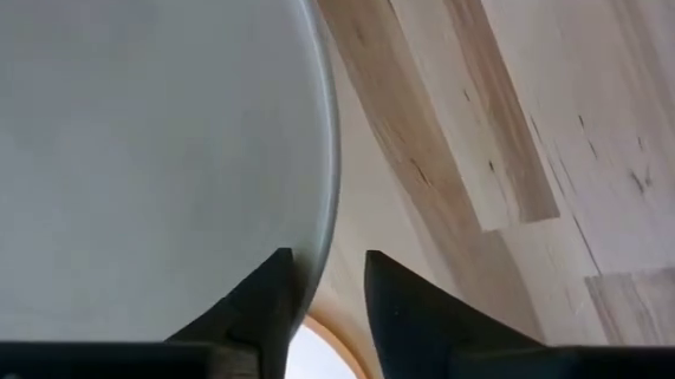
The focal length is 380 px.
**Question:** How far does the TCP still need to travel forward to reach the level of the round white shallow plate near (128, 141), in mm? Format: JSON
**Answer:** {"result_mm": 44}

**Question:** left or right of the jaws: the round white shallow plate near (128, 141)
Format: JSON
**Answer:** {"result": "left"}

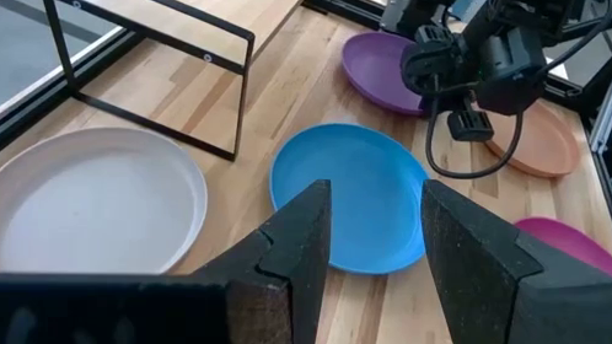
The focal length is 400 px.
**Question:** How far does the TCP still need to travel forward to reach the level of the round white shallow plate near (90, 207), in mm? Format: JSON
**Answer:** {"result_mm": 231}

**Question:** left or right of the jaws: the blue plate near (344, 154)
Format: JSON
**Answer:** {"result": "left"}

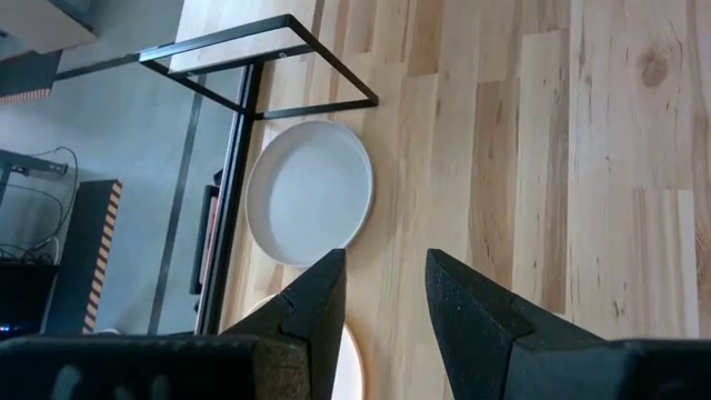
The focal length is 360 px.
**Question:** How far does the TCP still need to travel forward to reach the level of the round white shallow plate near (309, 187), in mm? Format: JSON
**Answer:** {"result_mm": 348}

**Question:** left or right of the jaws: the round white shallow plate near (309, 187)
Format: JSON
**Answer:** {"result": "left"}

